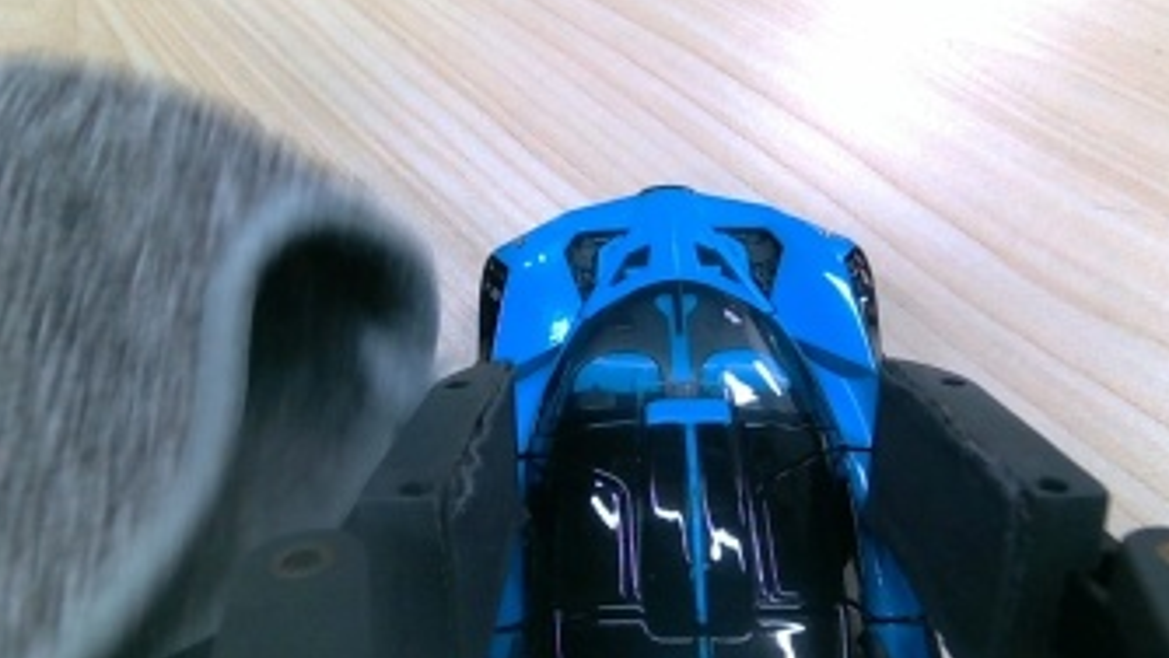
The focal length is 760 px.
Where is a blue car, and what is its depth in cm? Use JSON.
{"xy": [726, 649], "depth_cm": 7.5}
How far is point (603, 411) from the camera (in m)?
0.094
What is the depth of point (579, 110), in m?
0.189
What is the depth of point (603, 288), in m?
0.117
